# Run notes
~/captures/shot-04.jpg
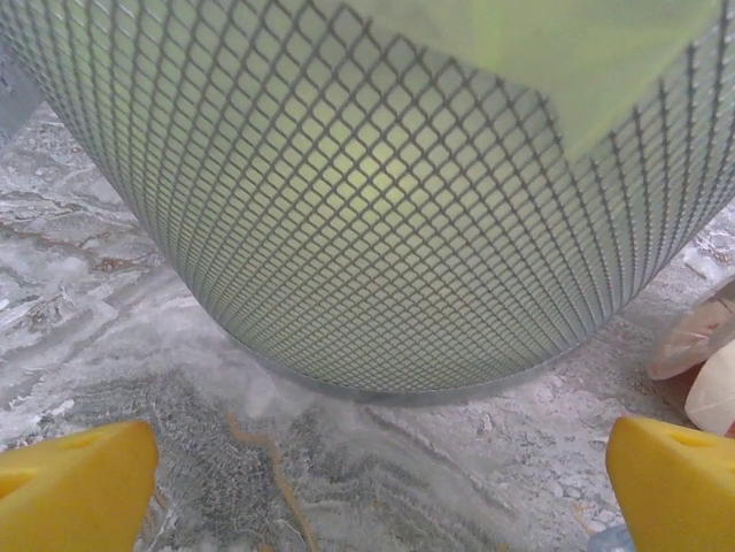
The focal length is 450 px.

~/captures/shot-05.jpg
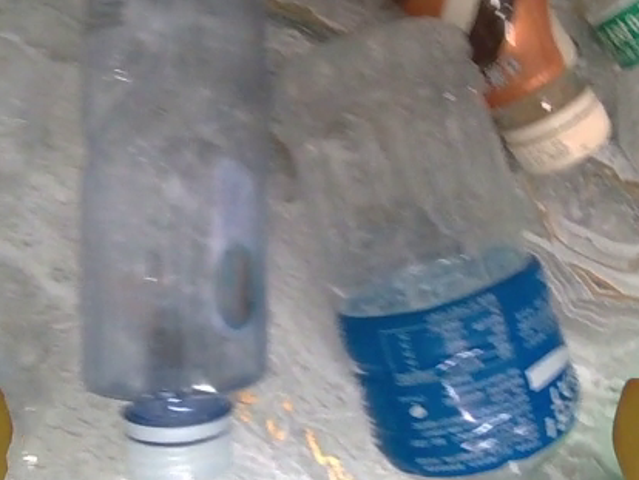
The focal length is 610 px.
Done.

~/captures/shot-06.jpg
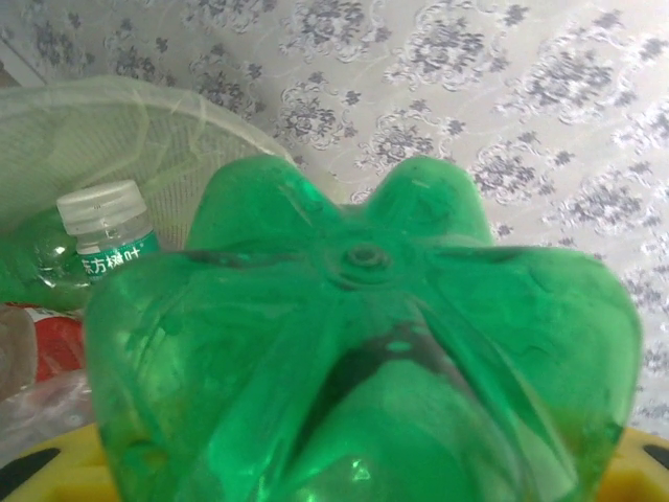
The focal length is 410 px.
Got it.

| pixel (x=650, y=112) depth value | 0.280 meters |
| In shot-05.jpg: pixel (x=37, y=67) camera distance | 0.203 meters |
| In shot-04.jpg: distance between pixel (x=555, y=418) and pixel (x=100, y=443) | 0.142 meters |
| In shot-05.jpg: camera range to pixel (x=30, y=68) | 0.203 meters |
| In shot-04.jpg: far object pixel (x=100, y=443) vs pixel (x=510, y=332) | Pixel (x=510, y=332) |
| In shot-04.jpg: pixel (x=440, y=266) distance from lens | 0.094 meters |
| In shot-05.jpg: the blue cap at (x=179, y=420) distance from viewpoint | 0.171 meters |
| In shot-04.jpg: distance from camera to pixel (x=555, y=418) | 0.160 meters |
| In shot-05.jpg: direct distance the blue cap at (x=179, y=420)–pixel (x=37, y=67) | 0.129 meters |
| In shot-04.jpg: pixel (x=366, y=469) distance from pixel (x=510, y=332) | 0.071 meters |
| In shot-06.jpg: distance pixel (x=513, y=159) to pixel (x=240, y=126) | 0.228 meters |
